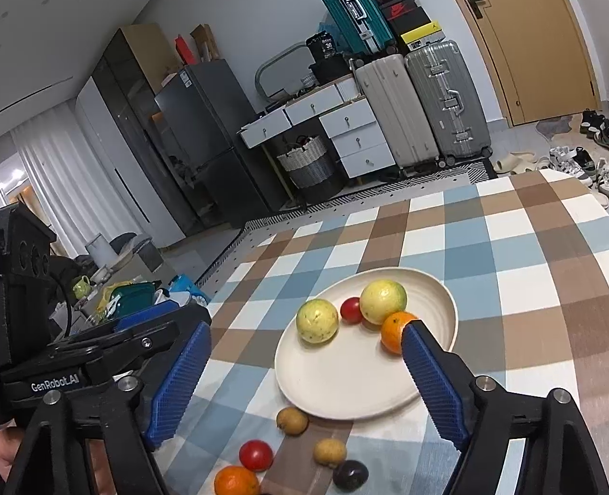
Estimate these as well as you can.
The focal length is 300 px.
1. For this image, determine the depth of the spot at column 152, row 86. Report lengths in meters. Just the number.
2.09
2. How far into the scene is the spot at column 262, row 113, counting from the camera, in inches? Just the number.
79
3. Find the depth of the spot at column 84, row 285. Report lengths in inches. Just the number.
51
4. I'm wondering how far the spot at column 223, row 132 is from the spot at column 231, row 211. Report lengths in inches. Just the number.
29
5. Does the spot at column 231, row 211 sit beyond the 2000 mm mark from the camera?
Yes.
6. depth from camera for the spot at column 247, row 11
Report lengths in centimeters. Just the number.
184
